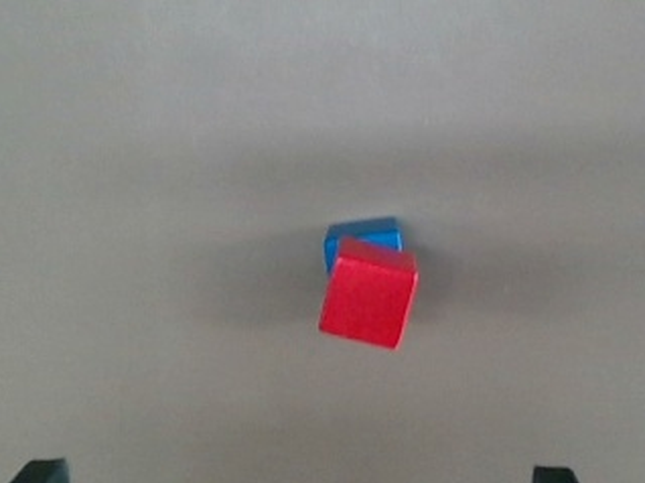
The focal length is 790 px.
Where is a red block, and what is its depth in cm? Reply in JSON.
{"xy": [376, 279], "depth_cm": 45.9}
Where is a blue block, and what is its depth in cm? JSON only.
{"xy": [380, 232], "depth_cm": 51.6}
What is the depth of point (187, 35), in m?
0.53
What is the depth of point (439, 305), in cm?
56.4
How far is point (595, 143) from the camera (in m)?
0.54
